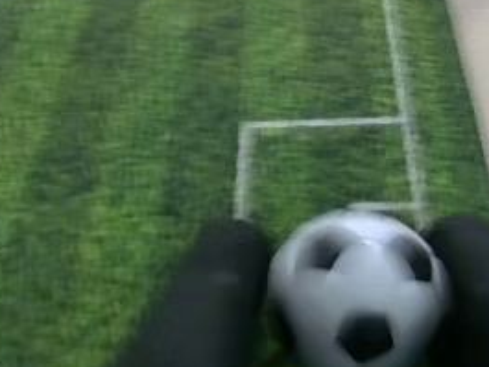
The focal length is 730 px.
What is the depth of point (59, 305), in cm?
11.6
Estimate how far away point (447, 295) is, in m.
0.085
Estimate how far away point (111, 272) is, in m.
0.119
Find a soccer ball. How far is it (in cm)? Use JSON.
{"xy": [357, 295], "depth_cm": 8.3}
